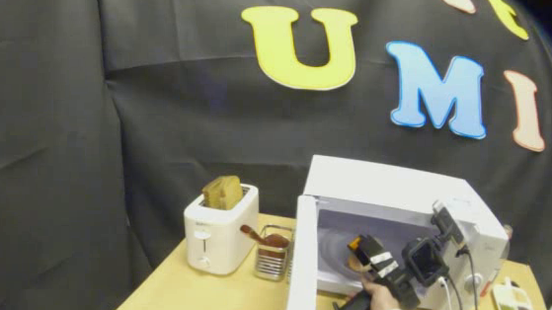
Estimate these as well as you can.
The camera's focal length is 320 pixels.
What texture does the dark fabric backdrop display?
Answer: Creased and wrinkled
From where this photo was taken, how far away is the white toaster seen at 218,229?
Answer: 67.1 centimeters
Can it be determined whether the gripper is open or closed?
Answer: No, it is not clearly visible
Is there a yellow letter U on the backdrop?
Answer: Yes
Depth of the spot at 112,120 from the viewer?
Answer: 96.4 centimeters
